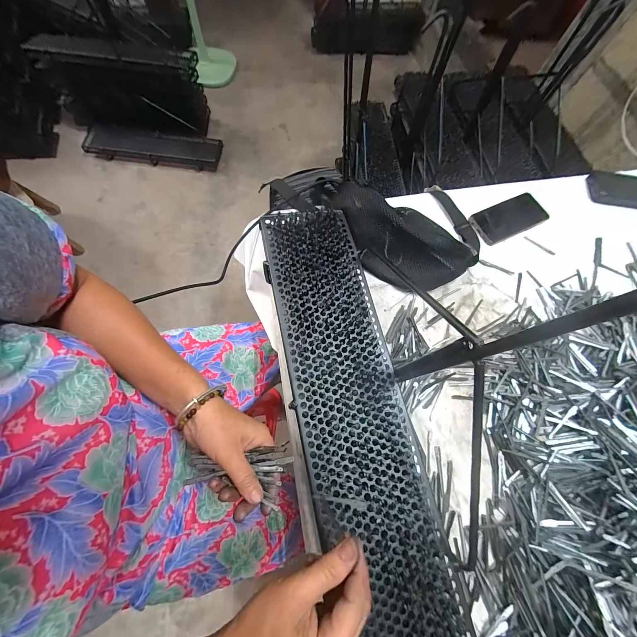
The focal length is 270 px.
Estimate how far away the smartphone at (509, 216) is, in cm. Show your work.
Opposite edges: (476, 233), (540, 204)
True size across the view ≈ 14.3 cm
Size in pixels = sqrt((540 - 476)^2 + (233 - 204)^2) = 70 px
Distance = focal length * true size / size in pixels = 270 * 14.3 / 70 = 55.2 cm
